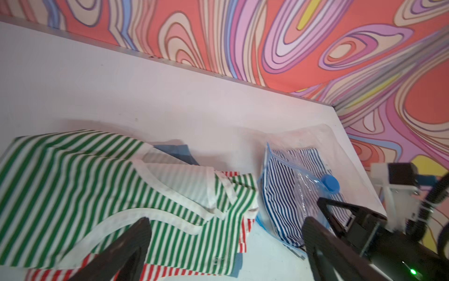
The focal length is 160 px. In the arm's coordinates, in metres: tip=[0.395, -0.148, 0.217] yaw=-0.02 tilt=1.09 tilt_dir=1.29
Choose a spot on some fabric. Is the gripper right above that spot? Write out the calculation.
Fabric: at (290, 199)
Where the gripper would land: (173, 236)
Gap right in the image ≈ 0.267 m
Gap up in the image ≈ 0.075 m
Image right, in the arm's axes = (cos(yaw), sin(yaw)) = (cos(-0.02), sin(-0.02)) = (1.000, -0.020)
Image up, in the arm's axes = (-sin(yaw), cos(yaw)) = (0.020, 1.000)
Move = gap right · image right + gap up · image up = 0.267 · (1.000, -0.020) + 0.075 · (0.020, 1.000) = (0.269, 0.070) m
Goal = tip + move = (0.395, -0.148) + (0.269, 0.070) = (0.664, -0.078) m
Length of the move = √(0.269² + 0.070²) = 0.278 m
Lined up (within 0.02 m)? 0.278 ≥ 0.02, so no
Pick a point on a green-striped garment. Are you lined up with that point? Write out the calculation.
Green-striped garment: at (75, 179)
Where the gripper would land: (173, 236)
Gap right in the image ≈ -0.127 m
Gap up in the image ≈ 0.053 m
Image right, in the arm's axes = (cos(yaw), sin(yaw)) = (cos(-0.02), sin(-0.02)) = (1.000, -0.020)
Image up, in the arm's axes = (-sin(yaw), cos(yaw)) = (0.020, 1.000)
Move = gap right · image right + gap up · image up = -0.127 · (1.000, -0.020) + 0.053 · (0.020, 1.000) = (-0.126, 0.056) m
Goal = tip + move = (0.395, -0.148) + (-0.126, 0.056) = (0.269, -0.092) m
Length of the move = √((-0.126)² + 0.056²) = 0.138 m
Lined up (within 0.02 m)? 0.138 ≥ 0.02, so no
